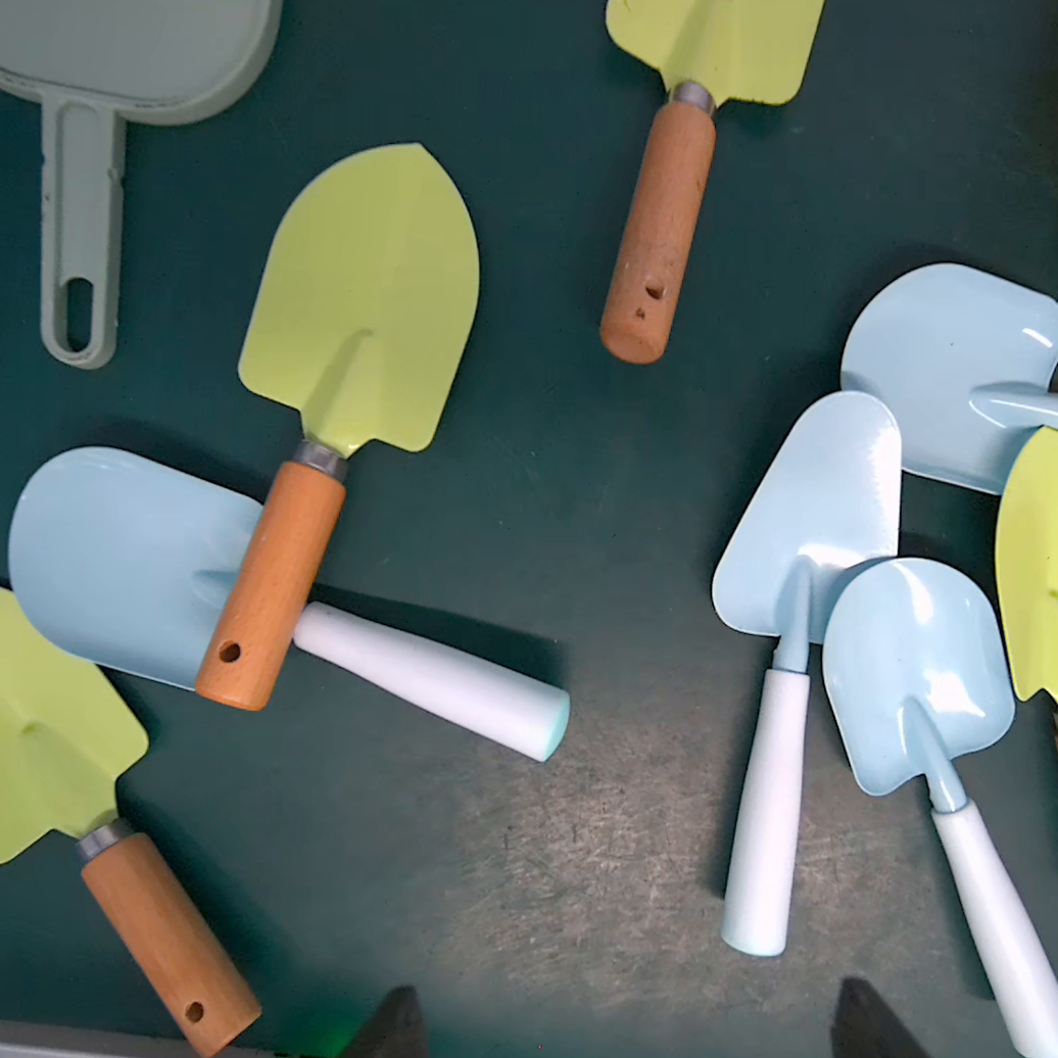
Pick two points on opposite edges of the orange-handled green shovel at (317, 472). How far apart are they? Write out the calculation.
True size ≈ 18.7 cm
Endpoints: (250, 709), (411, 144)
Apparent size = √((411 - 250)² + (709 - 144)²) = 587 px
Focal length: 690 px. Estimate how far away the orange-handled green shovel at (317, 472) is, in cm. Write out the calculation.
Distance from the camera = focal length · true size / apparent size = 690 · 18.7 / 587 = 22.0 cm
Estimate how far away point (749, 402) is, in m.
0.26
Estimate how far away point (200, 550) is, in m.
0.24
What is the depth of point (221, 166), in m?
0.24
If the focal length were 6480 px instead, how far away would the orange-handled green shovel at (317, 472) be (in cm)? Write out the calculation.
Distance from the camera = focal length · true size / apparent size = 6480 · 18.7 / 587 = 206.4 cm
